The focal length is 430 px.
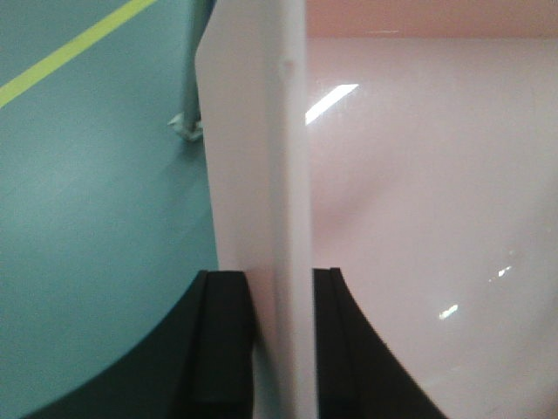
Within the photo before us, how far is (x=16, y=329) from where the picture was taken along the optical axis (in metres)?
1.06

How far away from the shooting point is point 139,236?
1178 millimetres

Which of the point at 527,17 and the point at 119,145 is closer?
the point at 527,17

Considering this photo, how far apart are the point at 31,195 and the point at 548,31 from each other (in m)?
1.31

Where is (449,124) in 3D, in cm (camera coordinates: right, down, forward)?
(8.5, -3.1, 20.4)

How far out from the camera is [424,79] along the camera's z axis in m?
0.20

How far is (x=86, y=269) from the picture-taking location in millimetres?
1107

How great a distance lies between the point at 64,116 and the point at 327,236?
135.0 cm

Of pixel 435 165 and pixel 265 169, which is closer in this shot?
pixel 265 169

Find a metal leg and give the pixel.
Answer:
(186, 105)

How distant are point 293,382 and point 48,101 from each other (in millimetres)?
1484

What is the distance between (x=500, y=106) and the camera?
0.22 meters

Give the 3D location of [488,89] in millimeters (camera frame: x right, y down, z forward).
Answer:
(108, -50, 214)

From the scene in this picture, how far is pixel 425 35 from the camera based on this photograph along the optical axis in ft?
0.68

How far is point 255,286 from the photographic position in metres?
0.10

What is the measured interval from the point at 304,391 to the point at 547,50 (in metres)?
0.24

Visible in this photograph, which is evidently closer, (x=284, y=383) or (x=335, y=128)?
(x=284, y=383)

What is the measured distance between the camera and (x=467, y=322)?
0.22 meters
